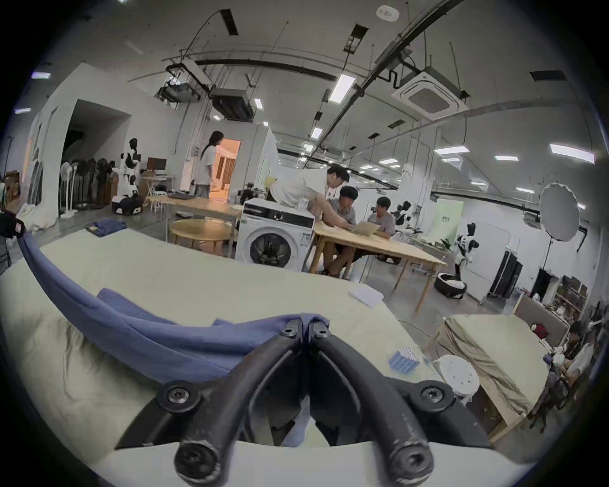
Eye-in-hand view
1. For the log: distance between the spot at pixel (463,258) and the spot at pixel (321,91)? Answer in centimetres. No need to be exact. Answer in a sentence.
The real-world distance between the spot at pixel (463,258) and the spot at pixel (321,91) is approximately 687 centimetres.
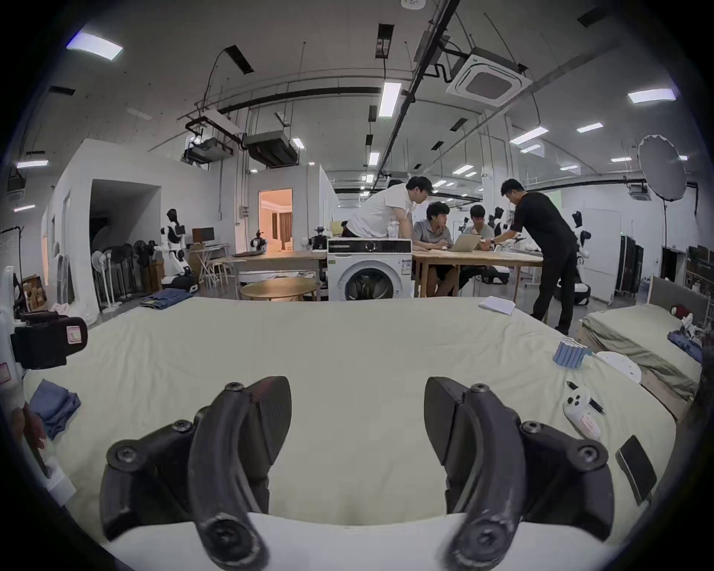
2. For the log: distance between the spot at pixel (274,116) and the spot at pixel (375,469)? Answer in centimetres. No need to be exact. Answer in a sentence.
The real-world distance between the spot at pixel (274,116) and the spot at pixel (375,469) is approximately 823 centimetres.
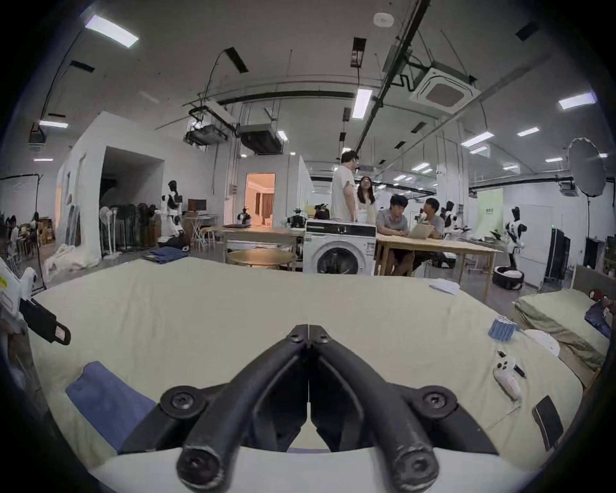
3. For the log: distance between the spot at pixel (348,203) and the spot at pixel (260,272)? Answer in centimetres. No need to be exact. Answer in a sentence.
The real-world distance between the spot at pixel (348,203) and the spot at pixel (260,272) is approximately 123 centimetres.
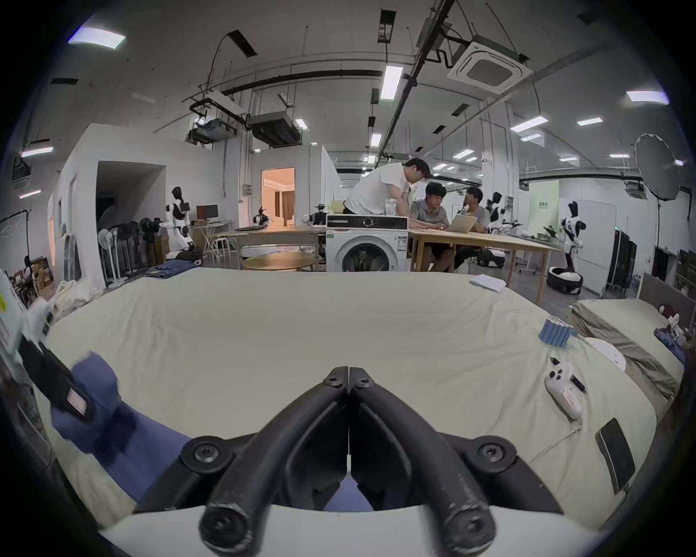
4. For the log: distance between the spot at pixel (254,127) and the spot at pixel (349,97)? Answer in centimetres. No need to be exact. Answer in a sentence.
The real-world distance between the spot at pixel (254,127) and the spot at pixel (349,97) is approximately 350 centimetres.
